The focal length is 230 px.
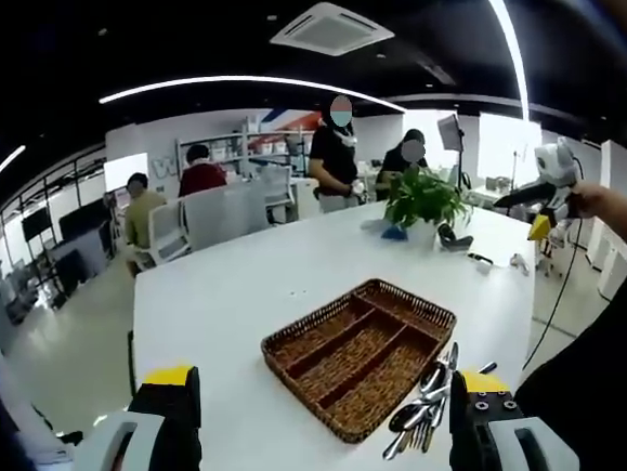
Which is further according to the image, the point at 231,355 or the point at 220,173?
the point at 220,173

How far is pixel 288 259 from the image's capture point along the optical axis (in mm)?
842

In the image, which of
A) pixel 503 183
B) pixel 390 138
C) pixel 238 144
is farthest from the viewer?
pixel 390 138

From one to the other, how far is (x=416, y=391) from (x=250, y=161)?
5.888 m

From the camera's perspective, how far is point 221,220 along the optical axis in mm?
1185

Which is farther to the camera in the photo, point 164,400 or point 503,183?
point 503,183

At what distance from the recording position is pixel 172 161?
13.869ft

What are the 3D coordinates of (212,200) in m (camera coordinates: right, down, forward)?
(-0.550, -0.199, 1.157)

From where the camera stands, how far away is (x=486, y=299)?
20.40 inches

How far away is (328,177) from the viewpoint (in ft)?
5.035

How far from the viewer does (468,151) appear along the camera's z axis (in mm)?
4294

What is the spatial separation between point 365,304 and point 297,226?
75.7 centimetres

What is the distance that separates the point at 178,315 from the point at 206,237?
26.58 inches

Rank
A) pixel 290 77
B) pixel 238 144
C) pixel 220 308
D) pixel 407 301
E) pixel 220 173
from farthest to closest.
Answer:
pixel 238 144 → pixel 290 77 → pixel 220 173 → pixel 220 308 → pixel 407 301

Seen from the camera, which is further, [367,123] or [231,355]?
[367,123]

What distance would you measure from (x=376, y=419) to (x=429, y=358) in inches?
6.02

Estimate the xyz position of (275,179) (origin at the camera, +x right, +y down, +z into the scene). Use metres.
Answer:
(-0.534, -0.795, 3.120)

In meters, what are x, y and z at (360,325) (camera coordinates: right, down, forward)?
(0.100, 0.193, 0.458)

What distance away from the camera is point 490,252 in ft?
2.623

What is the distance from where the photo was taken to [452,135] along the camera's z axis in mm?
1774

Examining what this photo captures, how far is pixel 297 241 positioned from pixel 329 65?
421.2 centimetres

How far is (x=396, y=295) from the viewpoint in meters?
0.538

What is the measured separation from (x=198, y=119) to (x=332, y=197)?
4.698 m
